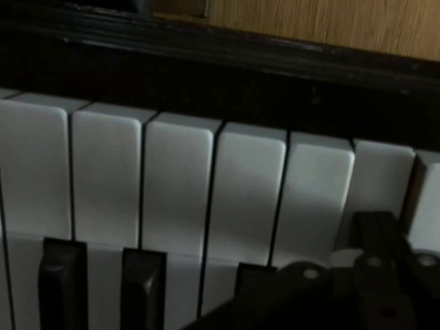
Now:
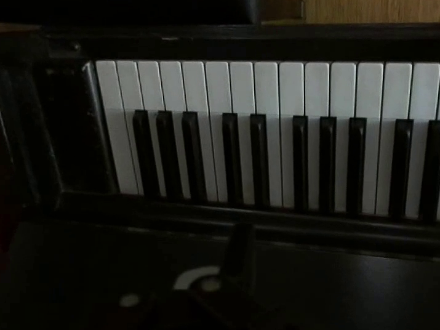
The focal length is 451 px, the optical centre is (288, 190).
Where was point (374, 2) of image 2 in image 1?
[299, 14]
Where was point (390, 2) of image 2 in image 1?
[318, 18]
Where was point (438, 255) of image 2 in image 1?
out of view
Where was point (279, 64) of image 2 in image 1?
[219, 135]
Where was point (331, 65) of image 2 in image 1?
[357, 157]
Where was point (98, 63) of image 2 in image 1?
out of view
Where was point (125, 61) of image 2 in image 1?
out of view
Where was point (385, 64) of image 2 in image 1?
out of view
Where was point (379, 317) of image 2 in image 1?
out of view
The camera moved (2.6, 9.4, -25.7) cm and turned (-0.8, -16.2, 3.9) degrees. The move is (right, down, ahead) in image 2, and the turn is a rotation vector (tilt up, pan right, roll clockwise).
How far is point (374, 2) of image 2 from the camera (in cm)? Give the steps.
Same point in image 1: (299, 14)
Lens distortion: small
Corrected for the turn = (299, 14) rotated by (0.8, 16.2, -3.9) degrees = (418, -6)
Parallax in x = 418 − 374 = 44 px
Pixels from centre = 418 − 288 = 130 px
Depth = (focal length × move right − pixels from centre × move ahead) / parallax = (451 × 2.6 − 130 × (-25.7)) / 44 = (1172.6 − (-3341)) / 44 = 4513.6 / 44 = 102.6 cm
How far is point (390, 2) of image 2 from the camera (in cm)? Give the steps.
Same point in image 1: (318, 18)
Lens distortion: small
Corrected for the turn = (318, 18) rotated by (0.8, 16.2, -3.9) degrees = (439, -6)
Parallax in x = 439 − 390 = 49 px
Pixels from centre = 439 − 288 = 151 px
Depth = (focal length × move right − pixels from centre × move ahead) / parallax = (451 × 2.6 − 151 × (-25.7)) / 49 = (1172.6 − (-3880.7)) / 49 = 5053.3 / 49 = 103.1 cm
